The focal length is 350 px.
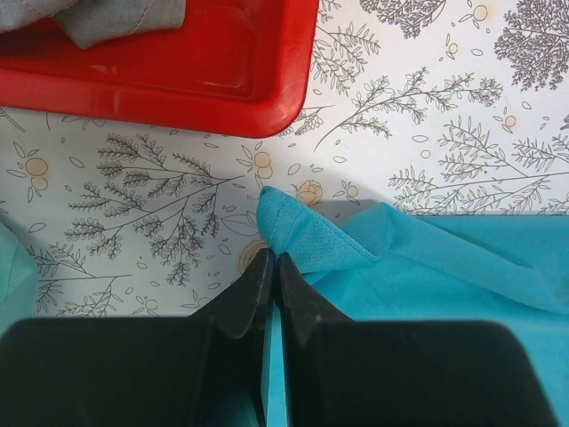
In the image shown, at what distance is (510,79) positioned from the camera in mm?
226

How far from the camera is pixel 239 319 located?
7.7 cm

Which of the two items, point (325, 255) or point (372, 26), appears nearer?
point (325, 255)

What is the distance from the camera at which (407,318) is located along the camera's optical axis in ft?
0.799

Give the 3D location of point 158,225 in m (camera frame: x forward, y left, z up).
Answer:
(0.228, 0.078, -0.006)

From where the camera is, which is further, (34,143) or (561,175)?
(561,175)

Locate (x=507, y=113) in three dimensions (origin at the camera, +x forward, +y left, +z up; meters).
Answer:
(0.232, -0.154, 0.069)

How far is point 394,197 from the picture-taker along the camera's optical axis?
0.783 feet

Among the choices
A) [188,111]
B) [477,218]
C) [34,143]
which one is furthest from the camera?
[477,218]

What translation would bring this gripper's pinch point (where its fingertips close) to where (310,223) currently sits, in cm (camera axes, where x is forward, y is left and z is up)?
(1.4, -1.7, 1.5)

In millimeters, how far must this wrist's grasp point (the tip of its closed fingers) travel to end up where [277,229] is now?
16

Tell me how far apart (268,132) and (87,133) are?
0.131 meters

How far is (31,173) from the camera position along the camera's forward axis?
0.697 ft

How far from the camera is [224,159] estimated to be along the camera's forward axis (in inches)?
8.72

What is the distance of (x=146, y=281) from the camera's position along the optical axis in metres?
0.236

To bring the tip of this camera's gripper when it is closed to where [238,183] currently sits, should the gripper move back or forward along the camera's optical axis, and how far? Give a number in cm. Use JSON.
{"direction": "forward", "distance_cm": 7.7}

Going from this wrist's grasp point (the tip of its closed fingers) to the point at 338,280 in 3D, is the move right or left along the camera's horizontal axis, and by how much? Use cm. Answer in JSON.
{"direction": "right", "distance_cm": 4.2}

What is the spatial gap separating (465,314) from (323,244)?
15.1cm

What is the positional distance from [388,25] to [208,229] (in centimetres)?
17.1

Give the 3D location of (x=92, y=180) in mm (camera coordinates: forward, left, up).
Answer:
(217, 116, 23)

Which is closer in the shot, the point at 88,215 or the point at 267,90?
the point at 267,90

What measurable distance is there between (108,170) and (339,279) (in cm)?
16.4

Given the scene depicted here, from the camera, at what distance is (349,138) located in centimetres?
22.6

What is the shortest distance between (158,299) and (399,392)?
23.4 cm

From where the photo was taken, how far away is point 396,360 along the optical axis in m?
0.031

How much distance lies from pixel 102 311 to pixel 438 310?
23.5 cm

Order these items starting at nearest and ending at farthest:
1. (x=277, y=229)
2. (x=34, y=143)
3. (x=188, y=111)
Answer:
1. (x=188, y=111)
2. (x=277, y=229)
3. (x=34, y=143)
